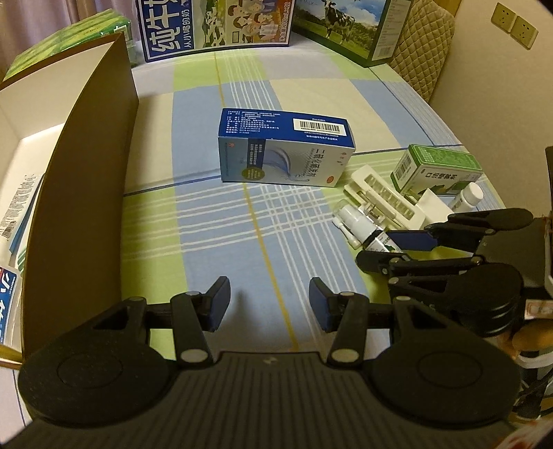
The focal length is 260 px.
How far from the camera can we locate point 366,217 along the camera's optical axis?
22.8 centimetres

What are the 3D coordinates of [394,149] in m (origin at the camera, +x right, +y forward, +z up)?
(0.162, 0.308, 0.094)

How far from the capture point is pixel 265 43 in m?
0.412

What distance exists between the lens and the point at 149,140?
0.902 feet

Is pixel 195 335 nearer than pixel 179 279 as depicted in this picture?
Yes

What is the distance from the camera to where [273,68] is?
1.243 feet

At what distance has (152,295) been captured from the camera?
193mm

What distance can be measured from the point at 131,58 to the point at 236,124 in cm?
33.4

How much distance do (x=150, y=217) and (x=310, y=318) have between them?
0.564 feet

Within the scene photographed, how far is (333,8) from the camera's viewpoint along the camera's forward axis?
36.9 cm

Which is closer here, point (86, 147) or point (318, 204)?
point (86, 147)

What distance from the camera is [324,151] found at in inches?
8.49

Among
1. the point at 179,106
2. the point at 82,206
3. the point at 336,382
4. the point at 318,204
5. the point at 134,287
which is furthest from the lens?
the point at 179,106

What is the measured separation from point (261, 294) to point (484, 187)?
370 millimetres

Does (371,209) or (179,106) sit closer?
(371,209)

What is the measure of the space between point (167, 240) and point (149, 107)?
210 mm

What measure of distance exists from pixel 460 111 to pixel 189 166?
3.111 feet

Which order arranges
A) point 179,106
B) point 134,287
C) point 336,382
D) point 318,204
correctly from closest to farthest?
point 336,382 < point 134,287 < point 318,204 < point 179,106

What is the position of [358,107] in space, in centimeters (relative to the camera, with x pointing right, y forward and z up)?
(12.9, 34.6, 16.9)

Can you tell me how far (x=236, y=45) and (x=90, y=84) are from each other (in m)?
0.344

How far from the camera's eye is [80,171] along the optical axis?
141mm

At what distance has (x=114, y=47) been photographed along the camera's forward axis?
0.190m

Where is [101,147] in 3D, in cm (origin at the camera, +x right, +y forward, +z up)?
(-14.9, 18.2, 6.3)
